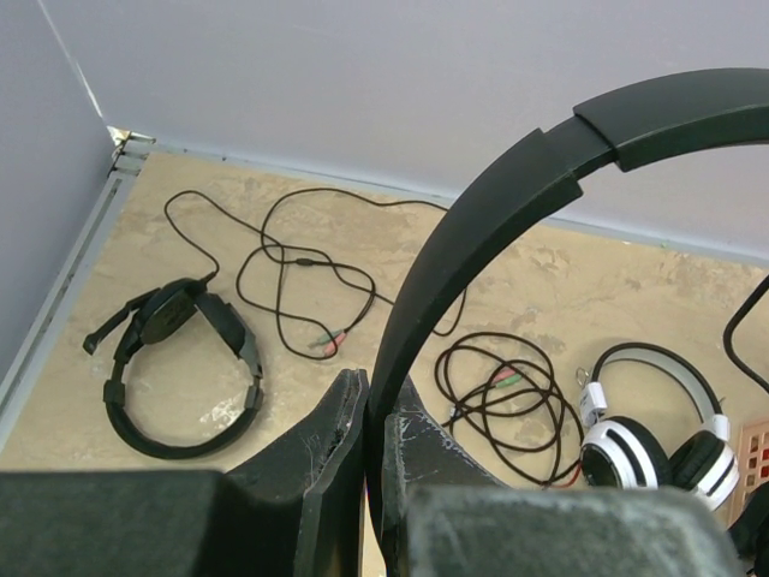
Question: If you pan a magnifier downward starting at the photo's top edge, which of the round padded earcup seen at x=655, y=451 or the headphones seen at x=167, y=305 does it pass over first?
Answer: the headphones

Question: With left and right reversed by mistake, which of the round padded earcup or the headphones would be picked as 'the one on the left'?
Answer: the round padded earcup

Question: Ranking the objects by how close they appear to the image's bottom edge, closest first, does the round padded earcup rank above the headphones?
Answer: yes

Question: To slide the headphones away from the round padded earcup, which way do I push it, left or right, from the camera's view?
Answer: left

